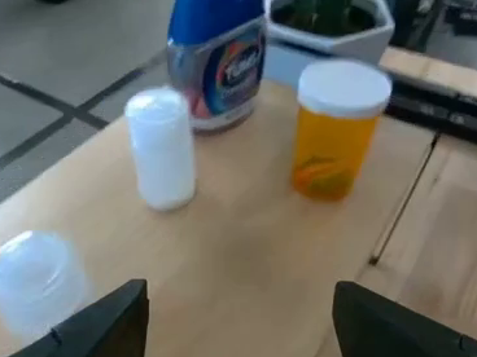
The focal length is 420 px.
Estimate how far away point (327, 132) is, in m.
0.21
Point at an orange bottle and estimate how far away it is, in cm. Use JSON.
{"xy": [345, 88], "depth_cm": 20.8}
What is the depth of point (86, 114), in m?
1.98
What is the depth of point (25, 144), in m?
1.85
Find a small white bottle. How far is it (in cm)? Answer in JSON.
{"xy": [158, 106], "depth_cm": 21.1}
